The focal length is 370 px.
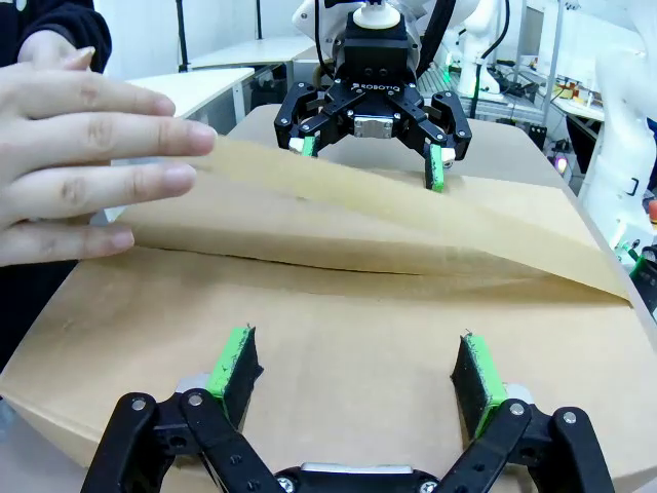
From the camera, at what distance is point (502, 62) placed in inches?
71.80

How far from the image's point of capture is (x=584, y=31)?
52.45 inches

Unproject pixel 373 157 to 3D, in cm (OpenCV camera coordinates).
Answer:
(6.7, -14.1, 54.3)

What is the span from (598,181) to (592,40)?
1557mm

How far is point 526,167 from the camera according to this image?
1.716 feet

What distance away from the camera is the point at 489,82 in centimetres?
136.1

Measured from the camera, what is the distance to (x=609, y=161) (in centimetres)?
49.0

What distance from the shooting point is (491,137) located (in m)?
0.627

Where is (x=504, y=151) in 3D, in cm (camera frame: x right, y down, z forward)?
(30.1, -17.1, 57.3)

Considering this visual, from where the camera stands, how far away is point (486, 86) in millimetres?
1375

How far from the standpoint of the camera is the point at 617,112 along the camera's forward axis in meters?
0.454

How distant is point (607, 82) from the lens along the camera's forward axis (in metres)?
0.457

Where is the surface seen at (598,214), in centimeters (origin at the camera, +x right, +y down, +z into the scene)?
(47.0, -6.6, 52.6)
